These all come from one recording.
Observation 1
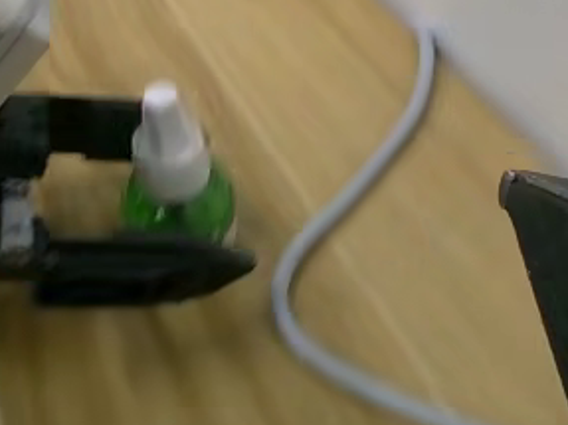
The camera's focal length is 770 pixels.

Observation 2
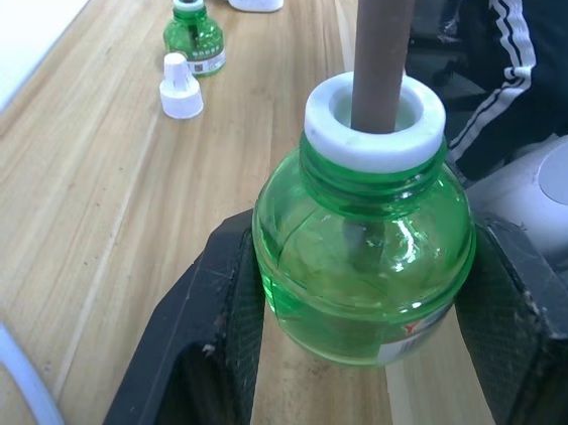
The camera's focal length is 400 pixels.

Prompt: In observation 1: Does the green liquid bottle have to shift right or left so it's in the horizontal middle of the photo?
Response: Right.

